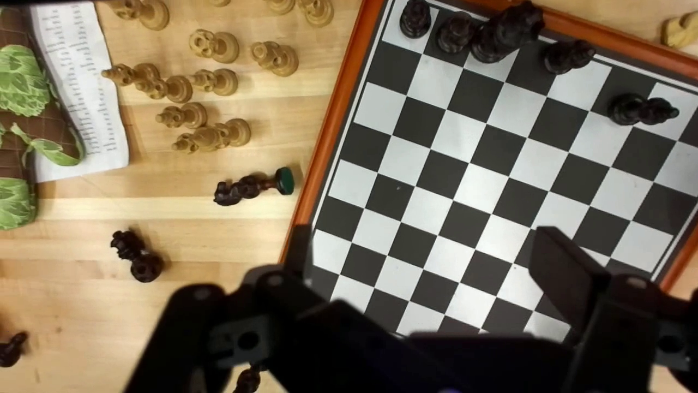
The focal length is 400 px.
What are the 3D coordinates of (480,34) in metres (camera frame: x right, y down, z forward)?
(0.105, -0.131, 0.323)

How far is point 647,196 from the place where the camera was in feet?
1.208

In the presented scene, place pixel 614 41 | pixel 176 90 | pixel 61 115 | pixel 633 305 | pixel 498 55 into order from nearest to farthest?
pixel 633 305, pixel 498 55, pixel 614 41, pixel 176 90, pixel 61 115

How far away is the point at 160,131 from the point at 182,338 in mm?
407

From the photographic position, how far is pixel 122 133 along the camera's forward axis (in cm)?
44.2

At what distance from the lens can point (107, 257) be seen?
49.3 centimetres

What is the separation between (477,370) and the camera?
0.276 ft

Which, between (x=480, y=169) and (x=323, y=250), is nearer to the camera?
(x=480, y=169)

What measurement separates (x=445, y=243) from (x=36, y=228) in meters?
0.496

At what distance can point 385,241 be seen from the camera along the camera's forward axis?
0.414 meters

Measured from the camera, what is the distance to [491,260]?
1.321 feet

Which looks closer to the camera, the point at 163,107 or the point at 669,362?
the point at 669,362

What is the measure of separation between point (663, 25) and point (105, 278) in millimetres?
651

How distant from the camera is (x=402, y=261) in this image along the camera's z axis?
1.368 feet

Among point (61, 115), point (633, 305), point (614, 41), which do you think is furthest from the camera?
point (61, 115)

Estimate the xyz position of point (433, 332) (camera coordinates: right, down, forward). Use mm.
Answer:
(89, 145, 426)

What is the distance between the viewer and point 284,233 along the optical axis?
1.474 feet

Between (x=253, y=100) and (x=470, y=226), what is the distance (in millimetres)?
258

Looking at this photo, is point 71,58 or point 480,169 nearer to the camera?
point 480,169

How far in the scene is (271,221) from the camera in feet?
1.472

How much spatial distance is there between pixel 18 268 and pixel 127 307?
155 mm

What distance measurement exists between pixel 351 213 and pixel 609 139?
24.8cm

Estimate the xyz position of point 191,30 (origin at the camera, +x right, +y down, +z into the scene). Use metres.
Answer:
(-0.163, -0.171, 0.412)
